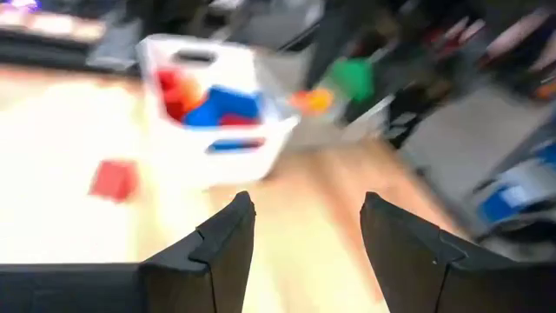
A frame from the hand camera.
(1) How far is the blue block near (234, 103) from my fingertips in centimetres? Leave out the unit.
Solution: 26.1
